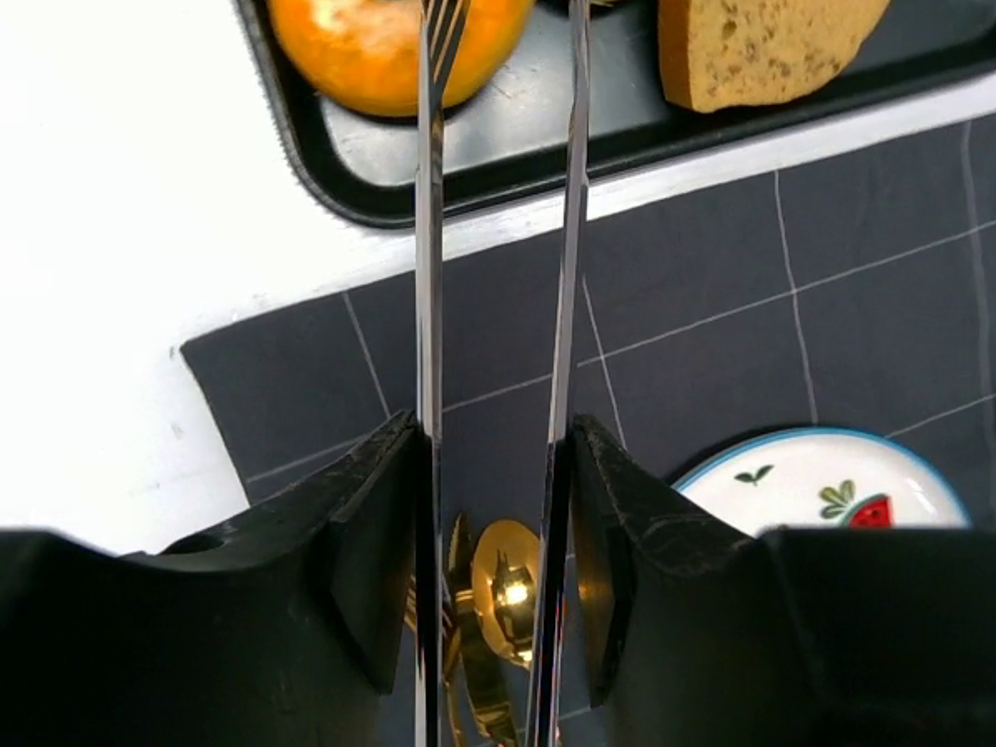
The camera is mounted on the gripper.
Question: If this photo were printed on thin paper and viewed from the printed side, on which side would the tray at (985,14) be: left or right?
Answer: right

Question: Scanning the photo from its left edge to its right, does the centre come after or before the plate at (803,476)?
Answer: before

